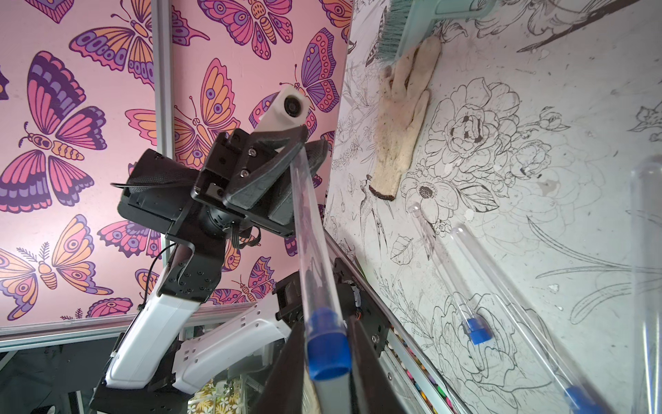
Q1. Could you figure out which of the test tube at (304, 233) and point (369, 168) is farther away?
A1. Point (369, 168)

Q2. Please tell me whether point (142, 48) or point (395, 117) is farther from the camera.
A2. Point (142, 48)

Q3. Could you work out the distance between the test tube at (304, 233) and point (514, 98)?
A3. Around 23.4cm

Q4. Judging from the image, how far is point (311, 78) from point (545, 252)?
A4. Around 58.5cm

